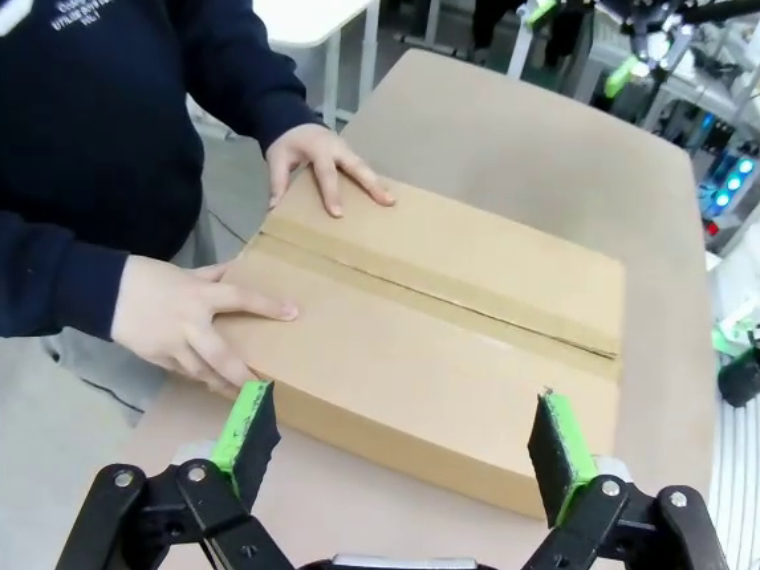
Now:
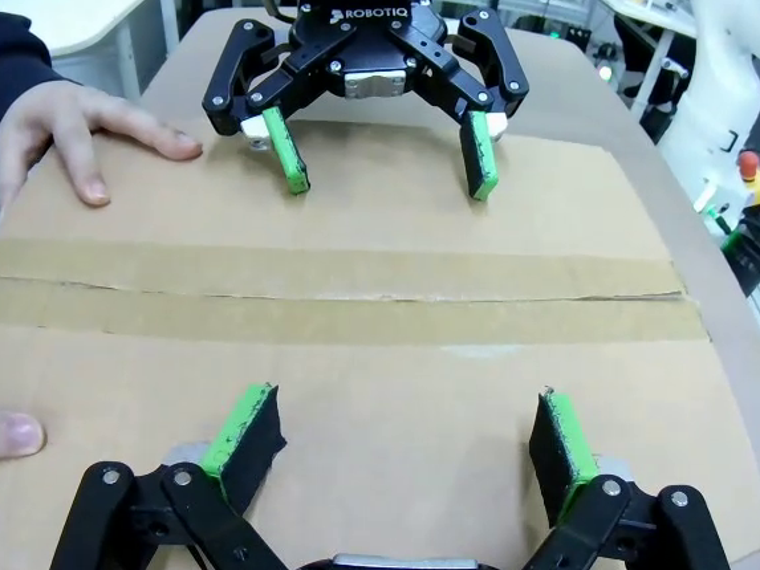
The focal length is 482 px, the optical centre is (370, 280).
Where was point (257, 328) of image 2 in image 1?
[401, 301]
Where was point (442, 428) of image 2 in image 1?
[461, 366]
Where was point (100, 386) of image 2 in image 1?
[325, 304]
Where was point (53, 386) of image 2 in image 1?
[302, 297]
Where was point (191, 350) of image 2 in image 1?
[370, 301]
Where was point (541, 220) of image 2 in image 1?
[552, 294]
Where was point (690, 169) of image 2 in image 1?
[737, 285]
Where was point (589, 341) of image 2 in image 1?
[543, 357]
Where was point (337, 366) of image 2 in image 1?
[428, 327]
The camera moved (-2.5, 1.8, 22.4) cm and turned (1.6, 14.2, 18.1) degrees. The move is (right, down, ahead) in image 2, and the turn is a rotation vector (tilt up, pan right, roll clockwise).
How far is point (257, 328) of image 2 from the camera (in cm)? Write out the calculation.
In image 1: (401, 301)
Lens distortion: small
With the camera's turn undone = (401, 301) rotated by (-1.6, -14.2, -18.1) degrees = (290, 323)
Disparity in x = 290 − 257 = 33 px
Pixels from centre = 290 − 370 = -80 px
Depth = (focal length × move right − pixels from centre × move ahead) ÷ disparity = (482 × (-2.5) − (-80) × 22.4) ÷ 33 = (-1205 − (-1792)) ÷ 33 = 587 ÷ 33 = 17.8 cm
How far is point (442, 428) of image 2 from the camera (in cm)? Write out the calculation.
In image 1: (461, 366)
Lens distortion: small
With the camera's turn undone = (461, 366) rotated by (-1.6, -14.2, -18.1) degrees = (366, 364)
Disparity in x = 366 − 442 = -76 px
Pixels from centre = 366 − 370 = -4 px
Depth = (focal length × move right − pixels from centre × move ahead) ÷ disparity = (482 × (-2.5) − (-4) × 22.4) ÷ (-76) = (-1205 − (-89.6)) ÷ (-76) = -1115.4 ÷ (-76) = 14.7 cm
